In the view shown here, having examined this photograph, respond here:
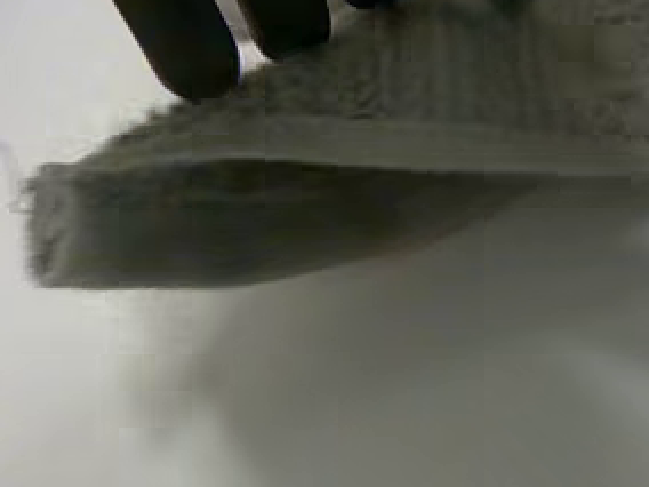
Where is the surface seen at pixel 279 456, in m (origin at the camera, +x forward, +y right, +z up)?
(0.158, -0.007, -0.036)

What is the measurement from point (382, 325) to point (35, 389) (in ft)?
0.268

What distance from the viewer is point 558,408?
142 mm

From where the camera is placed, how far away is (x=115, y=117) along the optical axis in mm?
289

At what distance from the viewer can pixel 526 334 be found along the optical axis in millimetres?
153

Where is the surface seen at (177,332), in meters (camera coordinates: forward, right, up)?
(0.193, -0.029, -0.018)

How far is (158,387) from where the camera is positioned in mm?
185

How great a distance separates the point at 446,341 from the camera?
15.9 cm

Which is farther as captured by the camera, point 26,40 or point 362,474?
point 26,40

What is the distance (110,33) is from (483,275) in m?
0.227

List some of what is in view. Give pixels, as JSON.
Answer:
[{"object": "towel", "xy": [531, 81]}]

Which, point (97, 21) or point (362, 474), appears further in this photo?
point (97, 21)

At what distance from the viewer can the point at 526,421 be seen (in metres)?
0.142

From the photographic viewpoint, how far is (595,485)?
0.131 meters

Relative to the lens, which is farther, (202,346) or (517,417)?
(202,346)

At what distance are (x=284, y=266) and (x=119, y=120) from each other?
0.123m

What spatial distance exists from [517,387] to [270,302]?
0.188 feet

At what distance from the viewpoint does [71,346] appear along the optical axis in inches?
8.24
